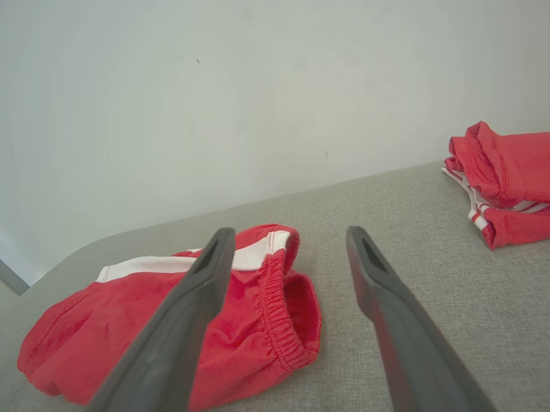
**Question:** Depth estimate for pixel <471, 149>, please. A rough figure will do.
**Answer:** 27 centimeters.

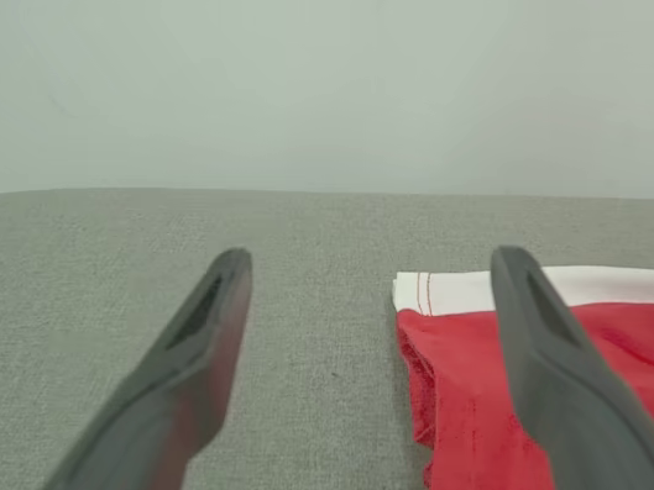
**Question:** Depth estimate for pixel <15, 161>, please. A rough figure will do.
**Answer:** 58 centimeters.

